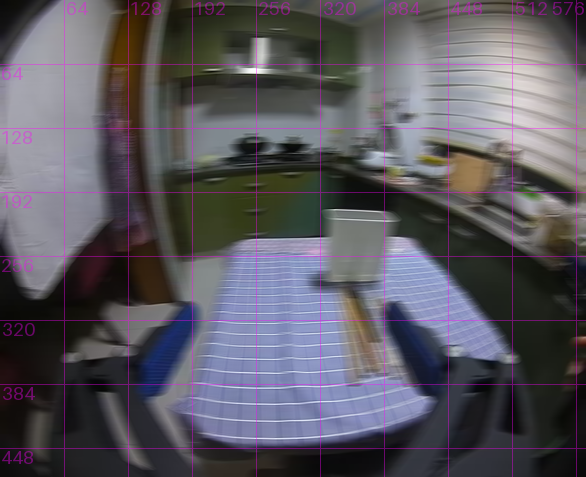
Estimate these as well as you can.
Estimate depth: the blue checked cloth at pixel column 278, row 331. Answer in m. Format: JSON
{"result_m": 0.387}
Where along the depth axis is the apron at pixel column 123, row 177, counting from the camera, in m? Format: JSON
{"result_m": 0.903}
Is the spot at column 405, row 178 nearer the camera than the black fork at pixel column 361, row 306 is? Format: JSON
{"result": false}
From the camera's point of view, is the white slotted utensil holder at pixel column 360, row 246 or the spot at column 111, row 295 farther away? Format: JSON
{"result": "spot at column 111, row 295"}
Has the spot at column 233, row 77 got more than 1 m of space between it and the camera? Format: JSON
{"result": true}
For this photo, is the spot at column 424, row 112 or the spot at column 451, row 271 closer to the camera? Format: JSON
{"result": "spot at column 451, row 271"}
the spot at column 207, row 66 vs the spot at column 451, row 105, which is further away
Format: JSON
{"result": "spot at column 207, row 66"}
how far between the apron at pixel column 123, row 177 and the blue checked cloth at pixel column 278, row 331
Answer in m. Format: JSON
{"result_m": 1.116}
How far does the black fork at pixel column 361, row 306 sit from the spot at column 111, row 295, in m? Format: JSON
{"result_m": 1.895}
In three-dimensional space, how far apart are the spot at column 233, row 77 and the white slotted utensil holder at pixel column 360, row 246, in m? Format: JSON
{"result_m": 1.919}
